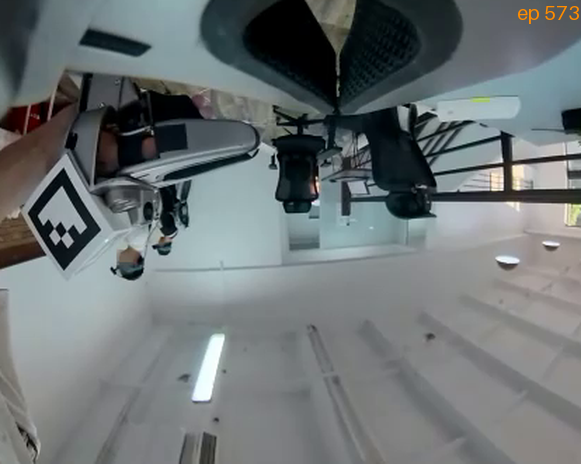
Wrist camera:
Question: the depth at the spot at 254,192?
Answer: approximately 3.73 m

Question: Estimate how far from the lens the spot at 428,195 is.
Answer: approximately 0.94 m

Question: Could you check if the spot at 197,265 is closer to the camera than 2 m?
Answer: no

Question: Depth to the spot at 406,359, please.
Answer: approximately 2.73 m

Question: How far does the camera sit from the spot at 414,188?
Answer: approximately 0.94 m

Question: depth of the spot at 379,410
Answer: approximately 2.13 m

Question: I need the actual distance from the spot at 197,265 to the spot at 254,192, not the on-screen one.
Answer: approximately 1.65 m

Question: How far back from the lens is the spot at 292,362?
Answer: approximately 3.24 m

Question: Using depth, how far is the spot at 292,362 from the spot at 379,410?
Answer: approximately 1.54 m

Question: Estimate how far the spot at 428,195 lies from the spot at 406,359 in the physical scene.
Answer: approximately 3.04 m

